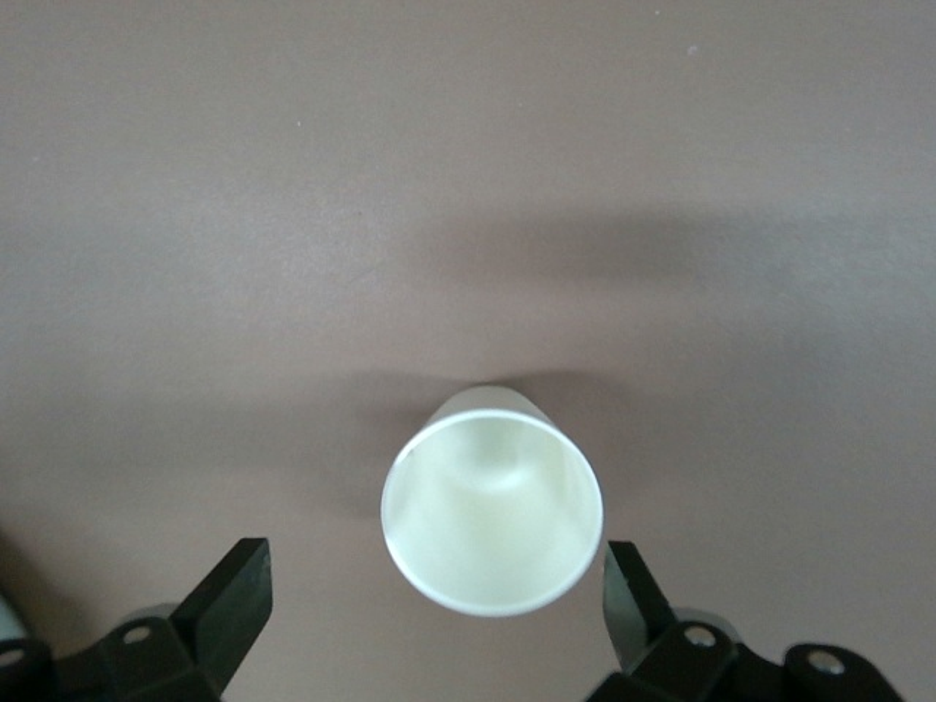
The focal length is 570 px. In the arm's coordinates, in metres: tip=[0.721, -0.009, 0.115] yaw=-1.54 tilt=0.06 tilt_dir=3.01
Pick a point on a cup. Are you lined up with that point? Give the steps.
Cup: pixel (465, 489)
Going straight down, the gripper lands at: (453, 452)
Offset right in the image ≈ 0.005 m
Offset up in the image ≈ -0.017 m
Image right, in the arm's axes = (cos(yaw), sin(yaw)) = (cos(-1.54), sin(-1.54)) = (0.031, -1.000)
Image up, in the arm's axes = (-sin(yaw), cos(yaw)) = (1.000, 0.031)
Move = offset right * image right + offset up * image up = 0.005 * (0.031, -1.000) + (-0.017) * (1.000, 0.031) = (-0.017, -0.006) m
Goal = tip + move = (0.721, -0.009) + (-0.017, -0.006) = (0.704, -0.015) m
Distance to move = sqrt((-0.017)^2 + (-0.006)^2) = 0.018 m
Lined up (within 0.02 m)? 0.018 < 0.02, so yes
